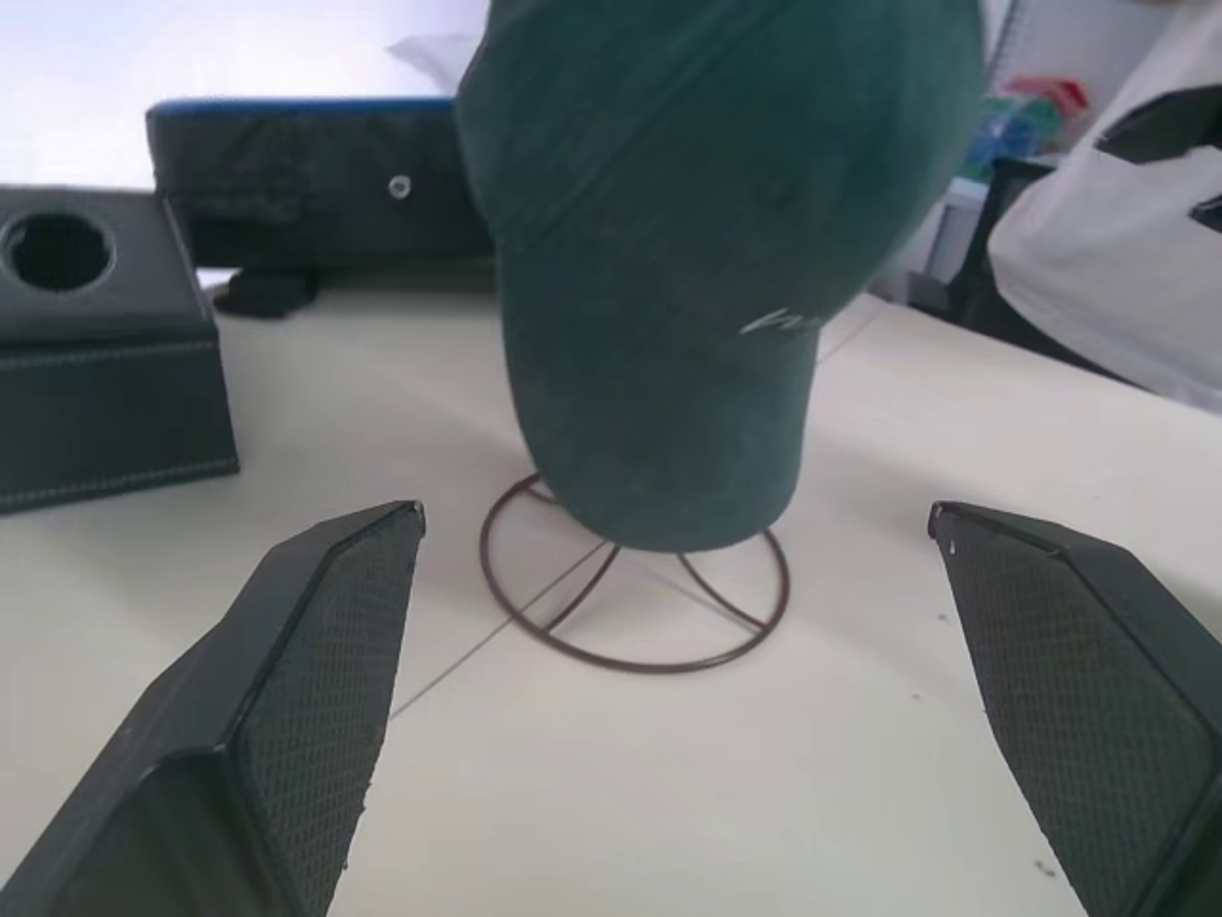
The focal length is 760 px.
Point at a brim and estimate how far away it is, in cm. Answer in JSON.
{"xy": [659, 415], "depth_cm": 25.4}
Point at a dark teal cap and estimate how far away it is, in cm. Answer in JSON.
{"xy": [697, 170], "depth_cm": 19.4}
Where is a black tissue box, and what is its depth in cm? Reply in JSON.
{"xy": [111, 381], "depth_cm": 33.9}
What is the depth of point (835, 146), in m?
0.19
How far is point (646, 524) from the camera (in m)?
0.28
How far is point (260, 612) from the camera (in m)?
0.07
